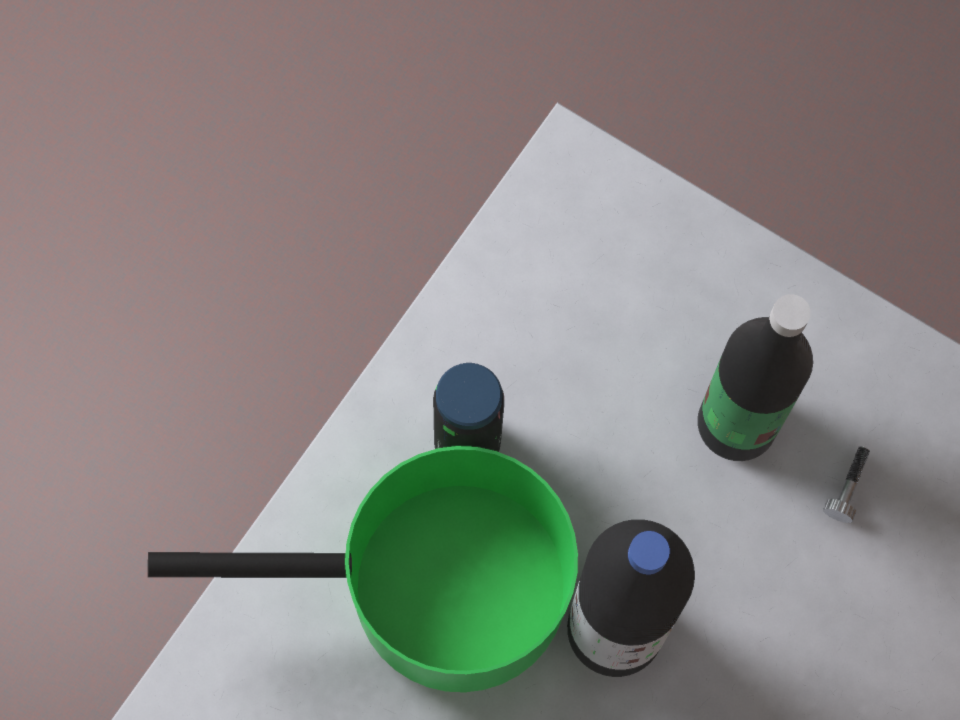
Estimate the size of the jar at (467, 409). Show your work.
True size ≈ 7.5 cm
Opposite edges: (466, 446), (470, 363)
Apparent size = √((470 − 466)² + (446 − 363)²) = 83 px
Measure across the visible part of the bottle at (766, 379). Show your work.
True size ≈ 7.2 cm
Opposite edges: (721, 357), (798, 395)
Apparent size = √((798 − 721)² + (395 − 357)²) = 86 px
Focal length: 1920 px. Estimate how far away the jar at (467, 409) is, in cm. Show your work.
Distance = focal length × true size / apparent size = 1920 × 7.5 / 83 = 173.5 cm
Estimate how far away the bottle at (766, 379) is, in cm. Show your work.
Distance = focal length × true size / apparent size = 1920 × 7.2 / 86 = 160.7 cm
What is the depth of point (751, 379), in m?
1.61
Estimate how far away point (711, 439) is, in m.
1.78
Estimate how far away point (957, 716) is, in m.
1.72
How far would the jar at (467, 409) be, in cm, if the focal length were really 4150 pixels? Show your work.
Distance = focal length × true size / apparent size = 4150 × 7.5 / 83 = 375.0 cm
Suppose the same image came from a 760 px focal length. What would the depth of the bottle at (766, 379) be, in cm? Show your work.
Distance = focal length × true size / apparent size = 760 × 7.2 / 86 = 63.6 cm
